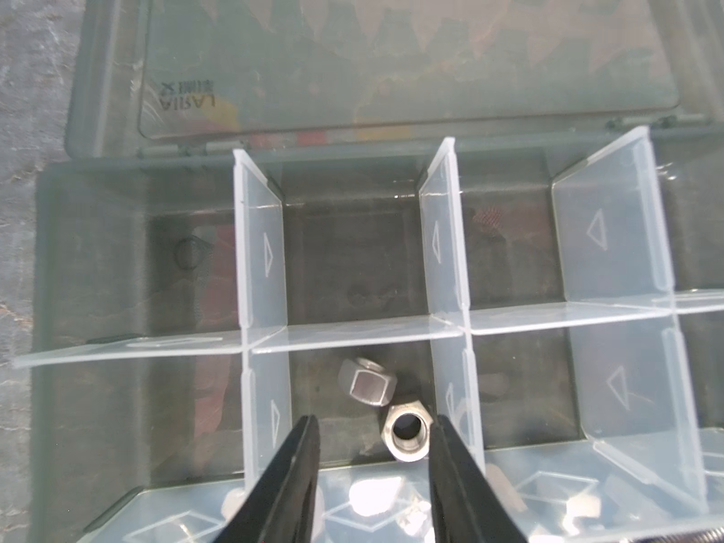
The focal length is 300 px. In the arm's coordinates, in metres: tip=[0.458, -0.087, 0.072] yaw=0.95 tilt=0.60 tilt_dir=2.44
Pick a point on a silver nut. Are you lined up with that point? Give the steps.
Silver nut: pixel (407, 435)
Spot straight below the gripper: (362, 394)
Error right in the image ~ 0.021 m
Error up in the image ~ -0.018 m
Image right, in the arm's axes = (cos(yaw), sin(yaw)) = (cos(0.95), sin(0.95)) = (0.582, 0.813)
Image up, in the arm's axes = (-sin(yaw), cos(yaw)) = (-0.813, 0.582)
Move = error right * image right + error up * image up = 0.021 * (0.582, 0.813) + (-0.018) * (-0.813, 0.582) = (0.027, 0.007) m
Target = tip + move = (0.458, -0.087) + (0.027, 0.007) = (0.485, -0.080) m
Distance to move = sqrt(0.027**2 + 0.007**2) = 0.028 m
Lined up (within 0.02 m)? 0.028 >= 0.02, so no
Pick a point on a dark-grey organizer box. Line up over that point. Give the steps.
Dark-grey organizer box: pixel (72, 263)
Spot straight below the gripper: (362, 394)
Error right in the image ~ -0.113 m
Error up in the image ~ 0.053 m
Image right, in the arm's axes = (cos(yaw), sin(yaw)) = (cos(0.95), sin(0.95)) = (0.582, 0.813)
Image up, in the arm's axes = (-sin(yaw), cos(yaw)) = (-0.813, 0.582)
Move = error right * image right + error up * image up = -0.113 * (0.582, 0.813) + 0.053 * (-0.813, 0.582) = (-0.109, -0.061) m
Target = tip + move = (0.458, -0.087) + (-0.109, -0.061) = (0.349, -0.148) m
Distance to move = sqrt((-0.109)**2 + (-0.061)**2) = 0.125 m
Already lined up (within 0.02 m)? 0.125 >= 0.02, so no
